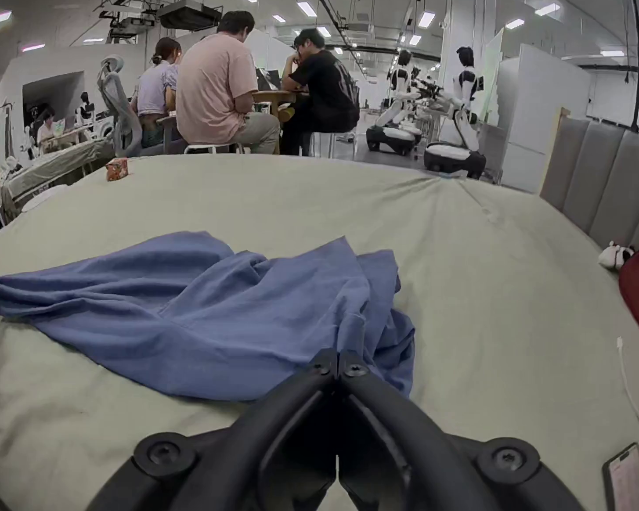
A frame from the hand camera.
The camera is separated from point (x=254, y=146) by 143.4 cm.
Measured from the camera, point (x=216, y=118) is 117.1 cm away.
From the lens, point (x=500, y=284) is about 27.8 cm away.
